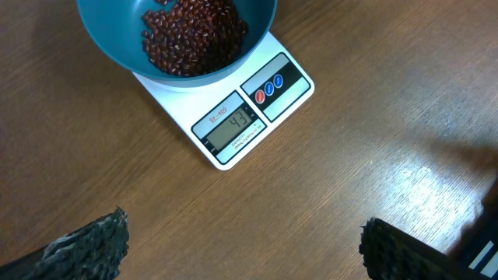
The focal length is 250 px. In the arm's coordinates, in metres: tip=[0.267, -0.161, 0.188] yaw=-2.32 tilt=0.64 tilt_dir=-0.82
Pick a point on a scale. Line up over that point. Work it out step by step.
Scale: pixel (229, 112)
Spot straight below the gripper: (240, 201)
Error right in the image ≈ -0.013 m
Error up in the image ≈ 0.098 m
Image right, in the arm's axes = (cos(yaw), sin(yaw)) = (cos(-2.32), sin(-2.32)) = (-0.681, -0.732)
Image up, in the arm's axes = (-sin(yaw), cos(yaw)) = (0.732, -0.681)
Move = error right × image right + error up × image up = -0.013 × (-0.681, -0.732) + 0.098 × (0.732, -0.681) = (0.081, -0.057) m
Target = tip + move = (0.267, -0.161) + (0.081, -0.057) = (0.348, -0.218) m
Distance to move = √(0.081² + (-0.057)²) = 0.099 m
Lined up to begin with (within 0.02 m)? 0.099 ≥ 0.02, so no
